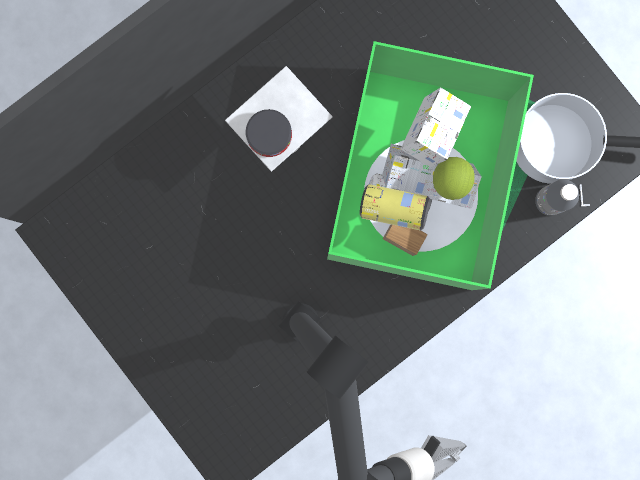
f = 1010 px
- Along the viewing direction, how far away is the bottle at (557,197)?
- 1.92 meters
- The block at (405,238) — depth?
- 1.97 meters
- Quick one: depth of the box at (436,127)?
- 1.83 meters
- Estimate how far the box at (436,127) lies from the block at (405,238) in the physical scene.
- 0.25 meters
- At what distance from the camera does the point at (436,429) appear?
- 2.68 meters
